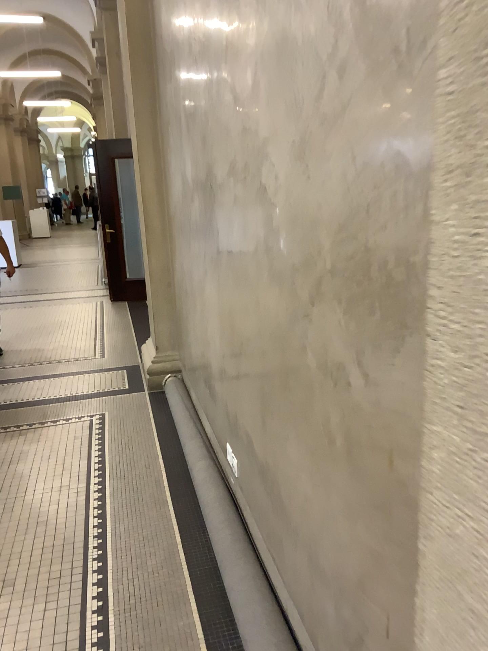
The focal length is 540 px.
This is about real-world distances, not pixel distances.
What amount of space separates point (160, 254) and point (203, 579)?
264cm

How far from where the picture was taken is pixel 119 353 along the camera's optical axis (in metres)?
4.97

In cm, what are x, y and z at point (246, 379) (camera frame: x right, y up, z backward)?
(1, -21, -203)

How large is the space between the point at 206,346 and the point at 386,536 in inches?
73.3

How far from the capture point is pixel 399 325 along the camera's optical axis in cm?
90

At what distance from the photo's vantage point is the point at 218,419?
106 inches

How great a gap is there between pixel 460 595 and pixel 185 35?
258cm

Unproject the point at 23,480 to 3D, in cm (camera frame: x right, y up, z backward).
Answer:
(-122, -86, -297)

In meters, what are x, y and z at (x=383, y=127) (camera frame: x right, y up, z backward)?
(0.23, 0.32, -0.88)

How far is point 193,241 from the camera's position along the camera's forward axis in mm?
2926

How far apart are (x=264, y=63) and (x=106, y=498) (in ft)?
7.18

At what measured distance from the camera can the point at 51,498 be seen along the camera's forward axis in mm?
2781

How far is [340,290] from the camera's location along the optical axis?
112 centimetres

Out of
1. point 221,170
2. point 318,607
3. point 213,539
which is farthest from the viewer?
point 213,539

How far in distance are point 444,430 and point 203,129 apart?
209cm

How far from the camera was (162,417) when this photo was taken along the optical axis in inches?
147

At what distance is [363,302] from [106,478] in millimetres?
2335

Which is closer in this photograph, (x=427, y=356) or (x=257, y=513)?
(x=427, y=356)

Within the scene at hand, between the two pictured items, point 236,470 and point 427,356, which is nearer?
point 427,356

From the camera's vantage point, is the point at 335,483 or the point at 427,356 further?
the point at 335,483

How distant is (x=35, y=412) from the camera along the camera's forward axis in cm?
388

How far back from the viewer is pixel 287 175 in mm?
1364

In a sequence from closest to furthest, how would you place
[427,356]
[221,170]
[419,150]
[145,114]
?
[427,356]
[419,150]
[221,170]
[145,114]
